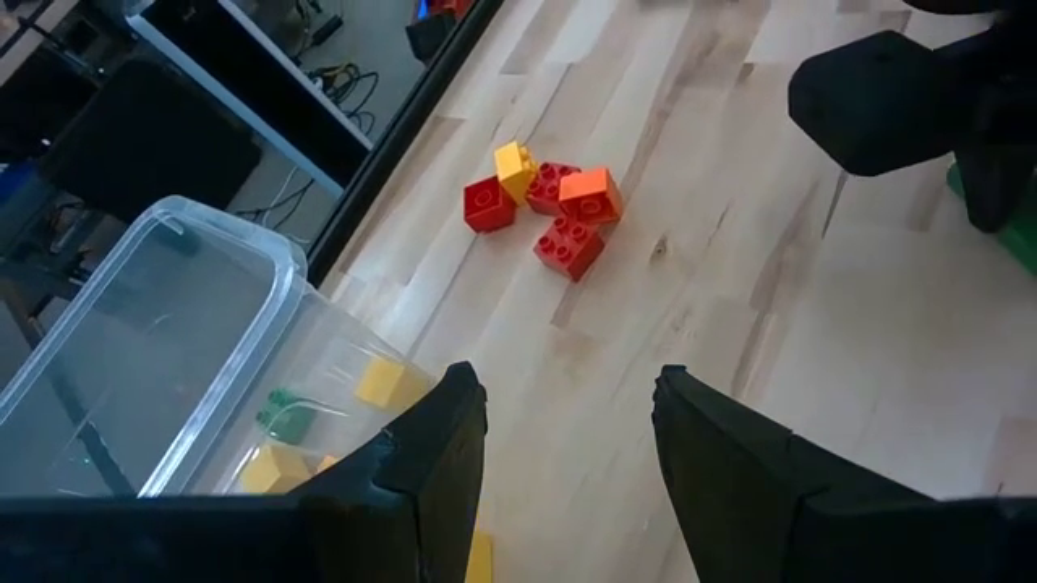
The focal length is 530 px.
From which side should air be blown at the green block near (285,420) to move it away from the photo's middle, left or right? right
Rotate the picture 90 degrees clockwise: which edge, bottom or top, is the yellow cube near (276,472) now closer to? top
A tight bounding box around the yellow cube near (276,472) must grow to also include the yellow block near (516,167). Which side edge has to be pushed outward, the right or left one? right
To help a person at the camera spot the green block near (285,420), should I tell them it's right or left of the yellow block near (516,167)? left
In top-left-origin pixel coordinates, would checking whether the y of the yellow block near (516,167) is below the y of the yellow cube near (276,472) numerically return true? yes
